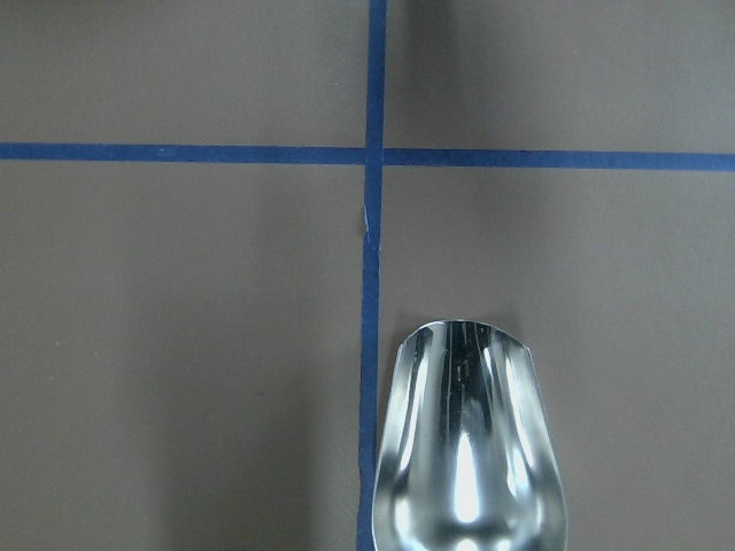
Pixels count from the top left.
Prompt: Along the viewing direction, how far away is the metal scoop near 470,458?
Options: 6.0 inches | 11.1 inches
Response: 11.1 inches

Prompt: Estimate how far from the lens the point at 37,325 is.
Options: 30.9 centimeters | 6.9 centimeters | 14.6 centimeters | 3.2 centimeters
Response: 30.9 centimeters

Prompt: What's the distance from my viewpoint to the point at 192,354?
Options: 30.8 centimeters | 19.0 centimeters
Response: 30.8 centimeters

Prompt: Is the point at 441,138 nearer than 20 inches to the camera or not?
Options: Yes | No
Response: Yes

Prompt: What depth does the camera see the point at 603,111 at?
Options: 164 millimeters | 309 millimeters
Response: 309 millimeters

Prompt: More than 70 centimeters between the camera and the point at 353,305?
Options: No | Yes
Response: No

